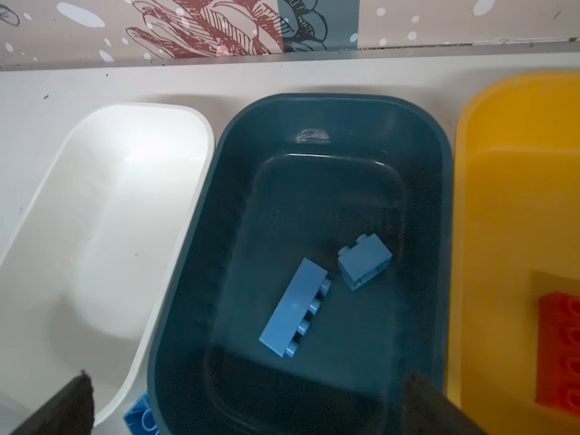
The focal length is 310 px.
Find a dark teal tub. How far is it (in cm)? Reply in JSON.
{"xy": [327, 169], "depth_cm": 28.1}
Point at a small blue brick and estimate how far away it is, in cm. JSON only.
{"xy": [300, 301], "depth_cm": 21.7}
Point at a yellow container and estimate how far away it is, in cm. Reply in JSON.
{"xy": [571, 155], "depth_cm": 23.1}
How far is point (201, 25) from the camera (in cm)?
39.2
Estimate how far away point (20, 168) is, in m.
0.41
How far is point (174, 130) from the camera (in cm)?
30.5
